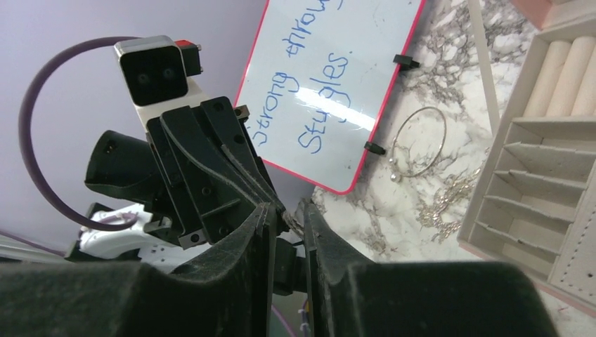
how far till the fingertips are even with the marble
Give it in metres.
~0.183 metres.

right shift needed to reach the marble? Yes or no?
Yes.

